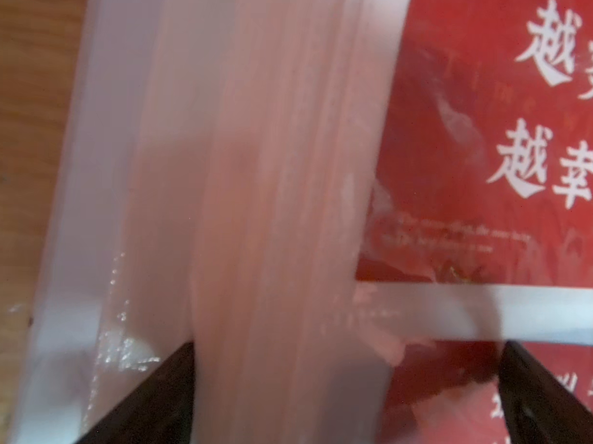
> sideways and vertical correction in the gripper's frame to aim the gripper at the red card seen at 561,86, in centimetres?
right by 6.1 centimetres, up by 6.8 centimetres
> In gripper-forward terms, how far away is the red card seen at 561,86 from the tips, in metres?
0.030 metres
